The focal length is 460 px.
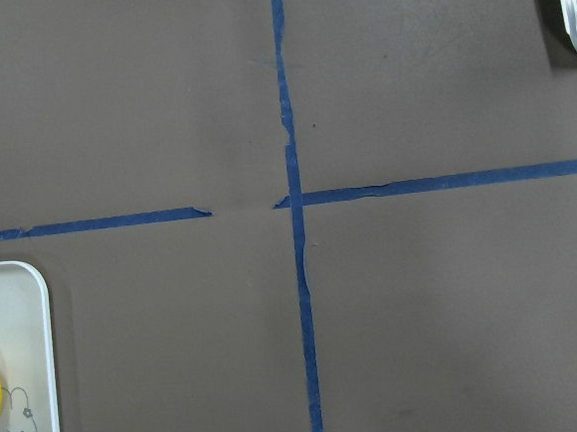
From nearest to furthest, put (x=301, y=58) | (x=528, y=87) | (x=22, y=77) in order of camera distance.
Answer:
(x=528, y=87), (x=301, y=58), (x=22, y=77)

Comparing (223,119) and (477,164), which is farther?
(223,119)

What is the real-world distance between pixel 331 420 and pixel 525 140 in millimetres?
259

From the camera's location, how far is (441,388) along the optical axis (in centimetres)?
34.7

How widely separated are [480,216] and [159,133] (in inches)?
10.66

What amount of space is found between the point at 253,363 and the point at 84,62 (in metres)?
0.312

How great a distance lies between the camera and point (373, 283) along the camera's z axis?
359mm

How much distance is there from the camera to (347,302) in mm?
364

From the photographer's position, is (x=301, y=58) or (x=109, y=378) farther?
(x=109, y=378)

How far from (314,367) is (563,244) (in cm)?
20.5

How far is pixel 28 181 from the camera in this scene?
17.12 inches

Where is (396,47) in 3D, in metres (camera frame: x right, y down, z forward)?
(0.082, -0.129, 0.356)

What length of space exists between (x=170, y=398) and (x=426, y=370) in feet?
0.715

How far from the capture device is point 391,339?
35.6cm

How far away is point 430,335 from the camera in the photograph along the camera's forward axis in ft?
1.145

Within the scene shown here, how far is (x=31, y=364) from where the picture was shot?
1.415 feet

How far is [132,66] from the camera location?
40.9 centimetres

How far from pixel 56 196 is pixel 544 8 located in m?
0.431

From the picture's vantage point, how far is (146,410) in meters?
0.404

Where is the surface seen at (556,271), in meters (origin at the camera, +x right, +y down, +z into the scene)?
(0.190, 0.040, 0.329)

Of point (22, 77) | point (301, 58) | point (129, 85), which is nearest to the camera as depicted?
point (301, 58)

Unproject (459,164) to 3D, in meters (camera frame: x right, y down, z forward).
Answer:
(0.126, -0.038, 0.345)
